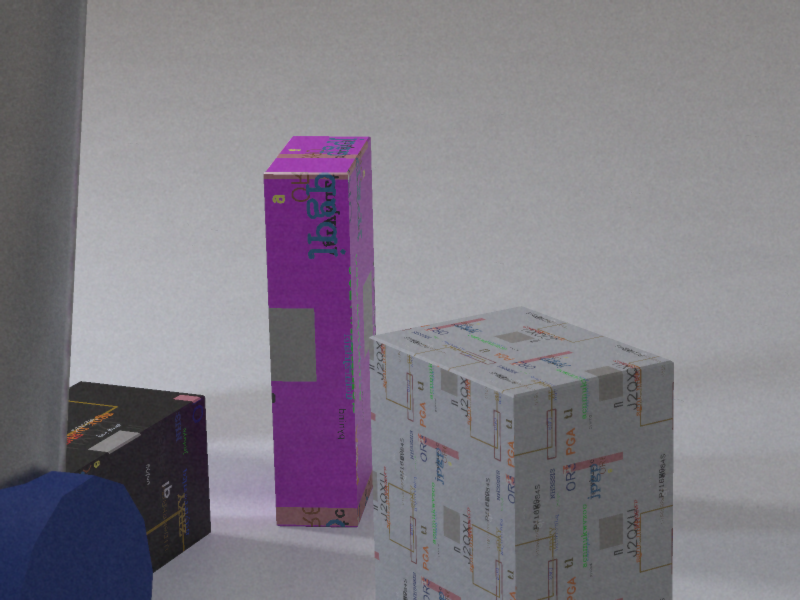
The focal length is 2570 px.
Between the box at (321, 327) and pixel (654, 0), the greater distance from the camera belongs to pixel (654, 0).
Measured point to point, the box at (321, 327) and pixel (792, 487) are 0.25 metres apart.
The distance from the camera to pixel (97, 45) is 2.54 metres.
From the lens, pixel (521, 386) is about 0.83 metres away.
